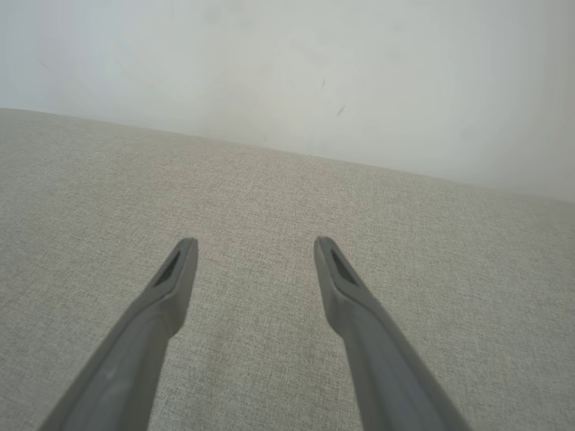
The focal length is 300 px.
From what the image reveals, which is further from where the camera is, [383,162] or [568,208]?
[383,162]

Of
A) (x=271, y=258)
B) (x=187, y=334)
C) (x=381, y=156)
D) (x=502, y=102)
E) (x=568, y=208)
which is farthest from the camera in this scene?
(x=381, y=156)

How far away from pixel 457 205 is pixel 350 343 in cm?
25.3

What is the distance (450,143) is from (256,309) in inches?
15.43

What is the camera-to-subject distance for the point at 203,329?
0.168 meters

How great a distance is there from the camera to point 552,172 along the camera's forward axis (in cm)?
42.6

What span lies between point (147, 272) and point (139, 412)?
146 millimetres

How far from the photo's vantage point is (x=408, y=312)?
0.191m

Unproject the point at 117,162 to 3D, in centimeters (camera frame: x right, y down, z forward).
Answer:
(-17.3, -5.4, 28.3)

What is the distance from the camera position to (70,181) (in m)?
0.253

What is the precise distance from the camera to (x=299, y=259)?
0.212 meters

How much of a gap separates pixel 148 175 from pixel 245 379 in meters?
0.203

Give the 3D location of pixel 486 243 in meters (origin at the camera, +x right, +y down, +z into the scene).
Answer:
(0.160, 0.022, 0.246)

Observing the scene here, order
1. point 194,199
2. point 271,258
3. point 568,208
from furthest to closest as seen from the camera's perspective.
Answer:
point 568,208
point 194,199
point 271,258

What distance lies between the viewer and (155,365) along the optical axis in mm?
67

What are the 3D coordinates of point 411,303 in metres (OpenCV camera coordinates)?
(0.079, 0.057, 0.196)

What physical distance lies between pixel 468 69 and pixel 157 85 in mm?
455

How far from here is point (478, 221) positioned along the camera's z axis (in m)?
0.268

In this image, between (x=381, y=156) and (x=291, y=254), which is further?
(x=381, y=156)

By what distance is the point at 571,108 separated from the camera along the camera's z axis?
0.370 meters

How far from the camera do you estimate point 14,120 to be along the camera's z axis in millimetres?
353

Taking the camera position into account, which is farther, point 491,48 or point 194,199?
point 491,48

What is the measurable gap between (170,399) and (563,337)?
0.239m
